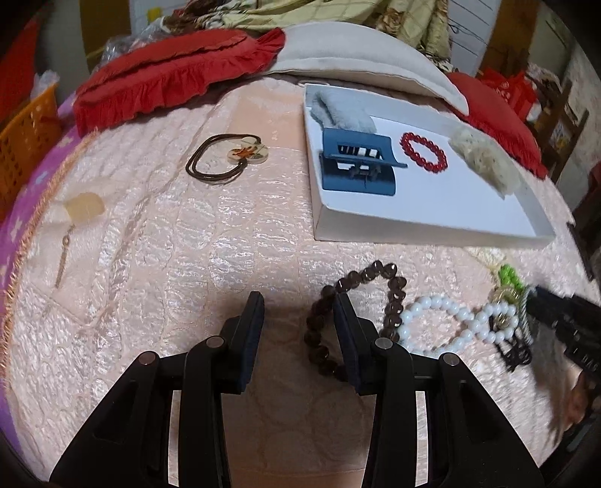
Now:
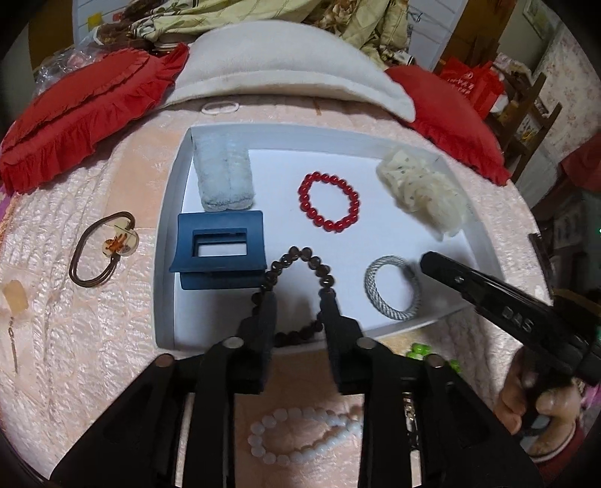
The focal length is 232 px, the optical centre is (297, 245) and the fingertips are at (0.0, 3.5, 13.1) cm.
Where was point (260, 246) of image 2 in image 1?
[393, 159]
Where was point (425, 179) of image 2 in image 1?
[488, 147]
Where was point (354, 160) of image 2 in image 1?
[430, 133]
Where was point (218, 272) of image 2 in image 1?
[359, 173]
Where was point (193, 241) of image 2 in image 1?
[337, 149]
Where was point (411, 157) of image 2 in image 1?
[474, 135]
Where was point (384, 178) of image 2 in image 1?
[456, 148]
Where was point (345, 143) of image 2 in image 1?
[424, 119]
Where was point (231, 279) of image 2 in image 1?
[368, 182]
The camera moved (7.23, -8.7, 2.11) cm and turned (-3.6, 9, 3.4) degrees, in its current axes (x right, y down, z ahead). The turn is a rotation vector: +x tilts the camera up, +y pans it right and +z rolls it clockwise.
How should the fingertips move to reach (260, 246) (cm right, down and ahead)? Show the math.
Same point in image 1: (393, 159)
Lens distortion: too large to triangulate
Estimated depth: about 15.7 cm
Right of the camera = (x - centre x) * depth / focal length = (260 - 297) * 15.7 / 232 = -2.5 cm
Down from the camera = (y - centre y) * depth / focal length = (246 - 245) * 15.7 / 232 = 0.1 cm
Offset = (right, down, depth) - fingertips = (-2.5, 0.1, 15.7) - (0.0, 3.5, 13.1) = (-2.5, -3.4, 2.6) cm
Between the fingers? no
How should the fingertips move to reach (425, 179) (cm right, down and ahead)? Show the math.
Same point in image 1: (488, 147)
Lens distortion: too large to triangulate
Estimated depth: about 20.4 cm
Right of the camera: about 13.1 cm
Down from the camera: about -6.8 cm
Offset = (right, down, depth) - fingertips = (13.1, -6.8, 20.4) - (0.0, 3.5, 13.1) = (13.1, -10.3, 7.3) cm
Between the fingers? no
